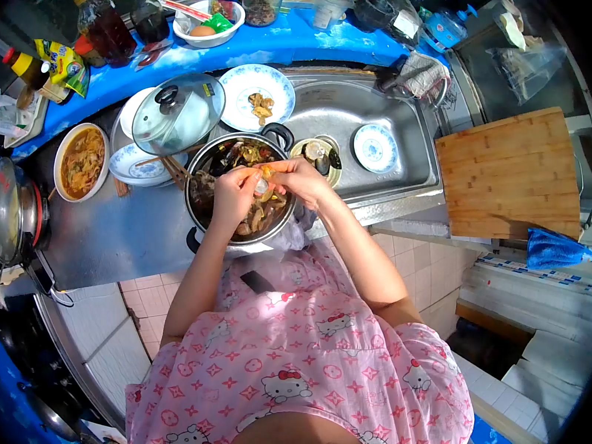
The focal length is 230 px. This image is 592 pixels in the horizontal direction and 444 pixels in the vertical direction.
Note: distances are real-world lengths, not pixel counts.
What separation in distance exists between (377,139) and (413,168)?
185 mm

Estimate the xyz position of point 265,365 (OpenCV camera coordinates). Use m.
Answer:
(-0.031, 0.164, 0.219)

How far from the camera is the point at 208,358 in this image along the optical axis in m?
0.221

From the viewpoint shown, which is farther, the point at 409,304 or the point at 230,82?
the point at 230,82

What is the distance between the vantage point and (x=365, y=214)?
63.9cm

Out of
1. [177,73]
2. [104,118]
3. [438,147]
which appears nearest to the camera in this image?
[177,73]

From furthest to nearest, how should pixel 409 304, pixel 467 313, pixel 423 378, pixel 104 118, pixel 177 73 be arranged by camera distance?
pixel 467 313 > pixel 104 118 > pixel 177 73 > pixel 409 304 > pixel 423 378

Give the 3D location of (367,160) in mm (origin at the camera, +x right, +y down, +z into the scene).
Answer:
(277, -235, 822)

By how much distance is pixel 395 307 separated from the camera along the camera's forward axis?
32.5cm

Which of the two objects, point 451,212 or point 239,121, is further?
point 451,212

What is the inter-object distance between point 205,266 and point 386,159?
78.3 centimetres

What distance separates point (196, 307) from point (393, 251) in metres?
1.576

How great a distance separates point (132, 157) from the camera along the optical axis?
0.437 m

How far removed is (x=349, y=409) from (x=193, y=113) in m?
0.543

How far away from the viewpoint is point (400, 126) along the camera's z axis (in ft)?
2.551

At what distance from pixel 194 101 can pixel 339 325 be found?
48.5cm

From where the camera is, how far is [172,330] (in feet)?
1.012

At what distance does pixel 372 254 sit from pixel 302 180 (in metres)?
0.160

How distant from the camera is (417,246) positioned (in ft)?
5.520

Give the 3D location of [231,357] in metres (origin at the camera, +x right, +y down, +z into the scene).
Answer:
(-0.072, 0.159, 0.222)

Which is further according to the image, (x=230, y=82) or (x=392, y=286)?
(x=230, y=82)

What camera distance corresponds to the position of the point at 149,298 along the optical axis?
121.4 cm

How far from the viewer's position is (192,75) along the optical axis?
0.417 m
